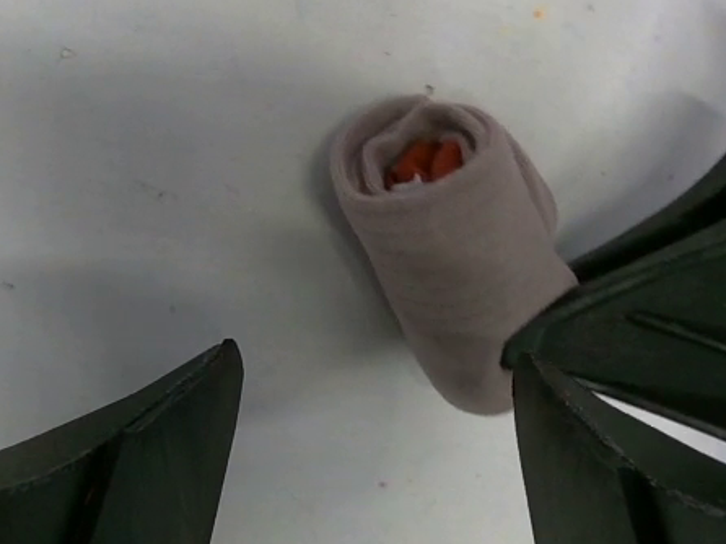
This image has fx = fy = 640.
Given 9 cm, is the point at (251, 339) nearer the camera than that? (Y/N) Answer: N
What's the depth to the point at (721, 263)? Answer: 16.3 cm
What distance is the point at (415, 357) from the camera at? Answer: 18.3 cm
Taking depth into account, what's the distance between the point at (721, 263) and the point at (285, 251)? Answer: 11.5 cm
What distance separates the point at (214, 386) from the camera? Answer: 12.9 cm
